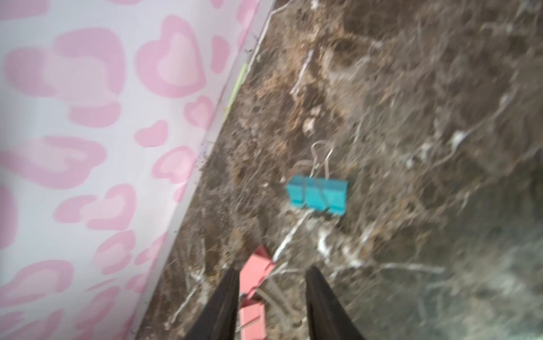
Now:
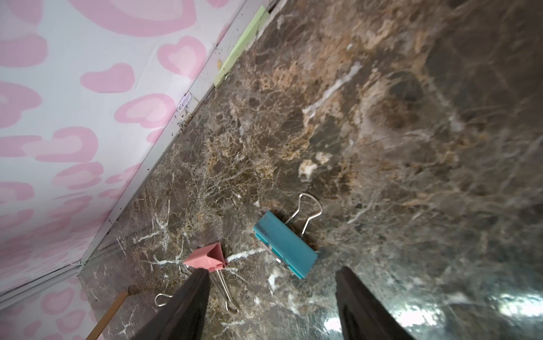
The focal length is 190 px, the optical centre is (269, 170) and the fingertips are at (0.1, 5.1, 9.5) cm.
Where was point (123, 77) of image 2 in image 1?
[161, 131]
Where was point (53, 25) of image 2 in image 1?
[126, 94]
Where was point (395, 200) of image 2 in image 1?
[374, 103]
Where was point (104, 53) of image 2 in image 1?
[151, 112]
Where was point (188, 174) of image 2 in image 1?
[217, 199]
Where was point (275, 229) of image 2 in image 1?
[305, 184]
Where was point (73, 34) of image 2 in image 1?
[136, 99]
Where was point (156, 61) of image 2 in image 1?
[183, 116]
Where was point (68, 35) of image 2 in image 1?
[133, 100]
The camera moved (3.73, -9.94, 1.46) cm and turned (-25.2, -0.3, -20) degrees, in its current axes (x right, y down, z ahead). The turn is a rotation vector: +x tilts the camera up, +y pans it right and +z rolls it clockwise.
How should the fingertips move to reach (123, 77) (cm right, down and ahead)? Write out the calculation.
In image 1: (161, 131)
Lens distortion: small
With the camera's turn undone = (161, 131) rotated by (25.2, 0.3, 20) degrees = (175, -20)
Disparity in y = -20 - 77 = -97 px
Pixels from centre = -20 - 170 = -190 px
Depth = (focal length · move down - pixels from centre · move ahead) / disparity = (190 · (-9.94) - (-190) · 1.46) / (-97) = (-1888.6 - (-277.4)) / (-97) = -1611.2 / (-97) = 16.6 cm
Right of the camera ≈ -12.8 cm
Down from the camera ≈ -7.6 cm
Offset = (right, down, depth) - fingertips = (-12.8, -7.6, 16.6) - (0.1, 5.1, 9.5) = (-12.9, -12.7, 7.1) cm
Would the fingertips close on that exact spot? no
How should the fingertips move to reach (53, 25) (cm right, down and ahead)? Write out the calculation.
In image 1: (126, 94)
Lens distortion: small
With the camera's turn undone = (126, 94) rotated by (25.2, 0.3, 20) degrees = (132, -108)
Disparity in y = -108 - 25 = -133 px
Pixels from centre = -108 - 170 = -278 px
Depth = (focal length · move down - pixels from centre · move ahead) / disparity = (190 · (-9.94) - (-278) · 1.46) / (-133) = (-1888.6 - (-405.88)) / (-133) = -1482.72 / (-133) = 11.1 cm
Right of the camera ≈ -12.7 cm
Down from the camera ≈ -7.9 cm
Offset = (right, down, depth) - fingertips = (-12.7, -7.9, 11.1) - (0.1, 5.1, 9.5) = (-12.8, -13.0, 1.6) cm
Would the fingertips close on that exact spot? no
